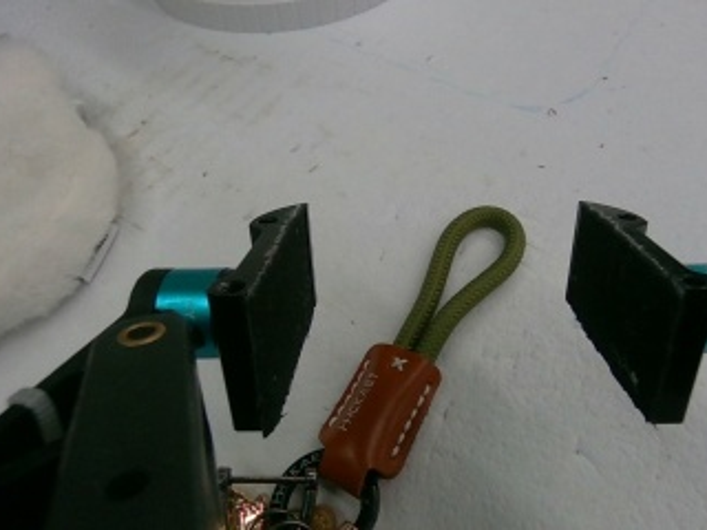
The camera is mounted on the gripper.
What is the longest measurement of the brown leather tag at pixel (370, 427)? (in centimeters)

3.8cm.

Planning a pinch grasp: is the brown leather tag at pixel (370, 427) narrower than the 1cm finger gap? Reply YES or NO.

NO.

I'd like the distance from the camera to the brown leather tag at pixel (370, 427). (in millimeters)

122mm.

